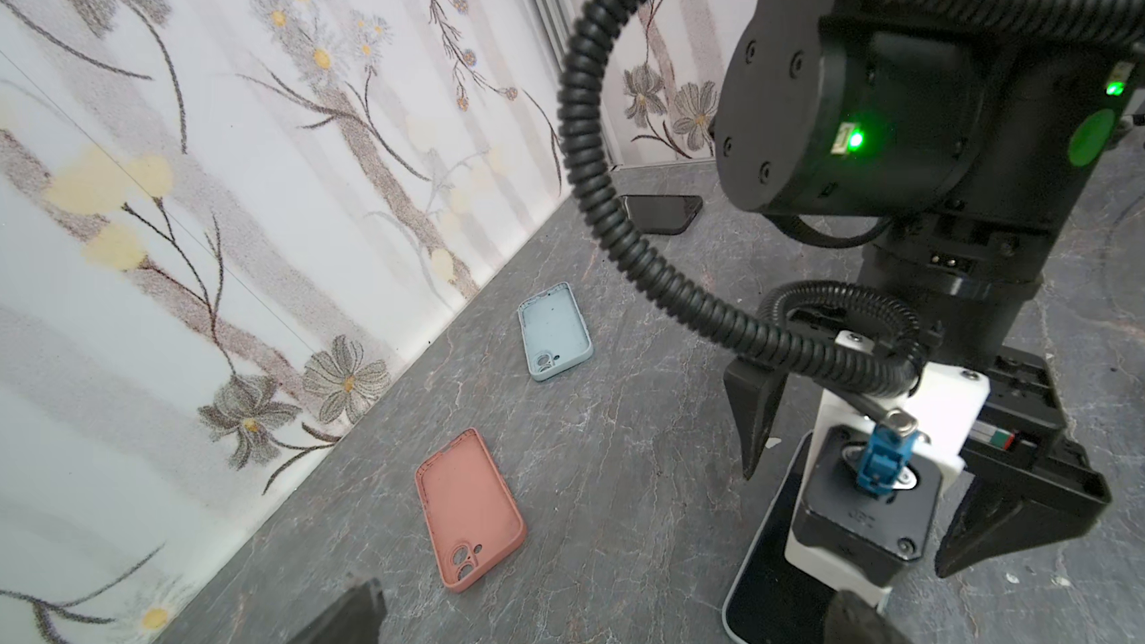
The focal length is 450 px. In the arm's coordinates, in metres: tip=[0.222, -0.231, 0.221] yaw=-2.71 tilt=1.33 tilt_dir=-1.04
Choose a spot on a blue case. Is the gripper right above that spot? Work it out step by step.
Blue case: at (557, 340)
Going straight down, the gripper lands: below the image
Gap right in the image ≈ -0.131 m
Gap up in the image ≈ 0.363 m
Image right, in the arm's axes = (cos(yaw), sin(yaw)) = (cos(-2.71), sin(-2.71)) = (-0.908, -0.418)
Image up, in the arm's axes = (-sin(yaw), cos(yaw)) = (0.418, -0.908)
Move = gap right * image right + gap up * image up = -0.131 * (-0.908, -0.418) + 0.363 * (0.418, -0.908) = (0.271, -0.275) m
Target = tip + move = (0.222, -0.231) + (0.271, -0.275) = (0.493, -0.506) m
Length of the move = sqrt(0.271^2 + (-0.275)^2) = 0.386 m
Lined up (within 0.02 m)? 0.386 >= 0.02, so no
